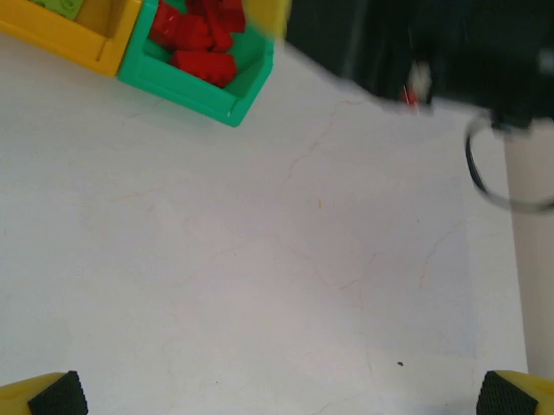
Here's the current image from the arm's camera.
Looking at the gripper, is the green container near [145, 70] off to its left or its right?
Left.
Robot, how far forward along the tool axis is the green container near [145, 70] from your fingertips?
Around 296 millimetres.
